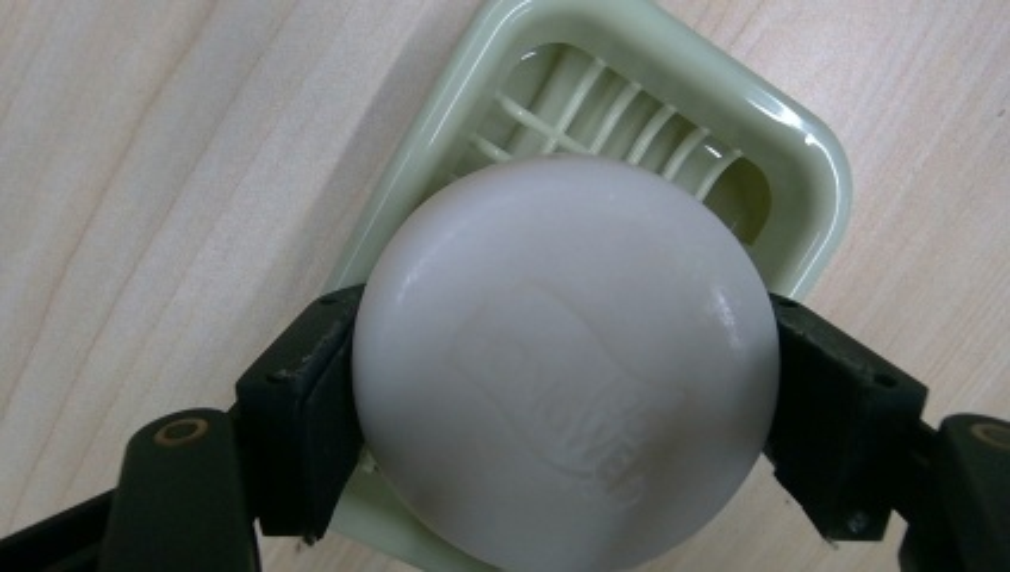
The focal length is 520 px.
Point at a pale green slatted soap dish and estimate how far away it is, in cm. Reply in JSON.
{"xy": [580, 77], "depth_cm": 11.1}
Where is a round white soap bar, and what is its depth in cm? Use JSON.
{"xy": [565, 342], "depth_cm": 7.2}
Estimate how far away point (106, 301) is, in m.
0.129
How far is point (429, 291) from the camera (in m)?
0.072
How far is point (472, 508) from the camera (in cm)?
7.6
